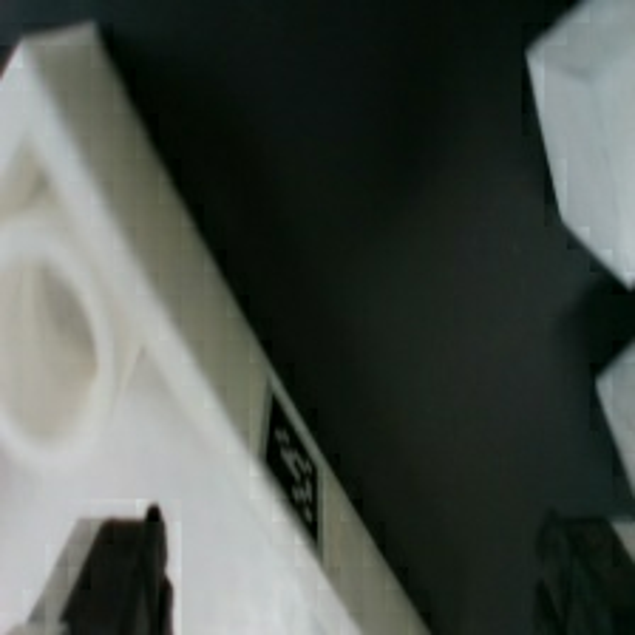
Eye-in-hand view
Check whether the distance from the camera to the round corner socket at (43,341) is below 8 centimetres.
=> No
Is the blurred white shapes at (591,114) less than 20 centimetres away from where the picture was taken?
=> Yes
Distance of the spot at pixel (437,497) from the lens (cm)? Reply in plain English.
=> In camera coordinates, the spot at pixel (437,497) has a depth of 14.7 centimetres.
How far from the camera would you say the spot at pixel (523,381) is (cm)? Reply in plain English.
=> The z-distance from the camera to the spot at pixel (523,381) is 13.9 centimetres.
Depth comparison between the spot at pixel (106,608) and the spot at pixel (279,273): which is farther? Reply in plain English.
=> Of the spot at pixel (106,608) and the spot at pixel (279,273), the more distant from the viewpoint is the spot at pixel (279,273).
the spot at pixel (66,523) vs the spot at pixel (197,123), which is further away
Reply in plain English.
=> In terms of distance to the camera, between the spot at pixel (66,523) and the spot at pixel (197,123) the larger belongs to the spot at pixel (66,523).
